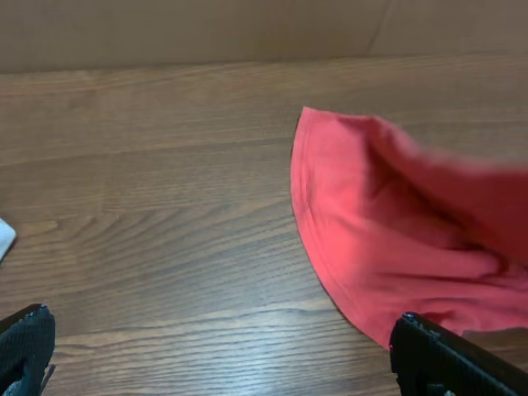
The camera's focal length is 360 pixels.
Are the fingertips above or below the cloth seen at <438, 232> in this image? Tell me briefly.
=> In the image, the fingertips are below the cloth seen at <438, 232>.
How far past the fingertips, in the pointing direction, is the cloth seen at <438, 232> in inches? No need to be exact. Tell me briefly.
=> Still 11 inches.
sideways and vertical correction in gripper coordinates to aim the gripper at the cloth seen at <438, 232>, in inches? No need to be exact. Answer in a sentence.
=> Aligning the claw with the cloth seen at <438, 232> in the gripper frame takes 9 inches right and 5 inches down.
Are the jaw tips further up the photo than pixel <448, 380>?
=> Yes.
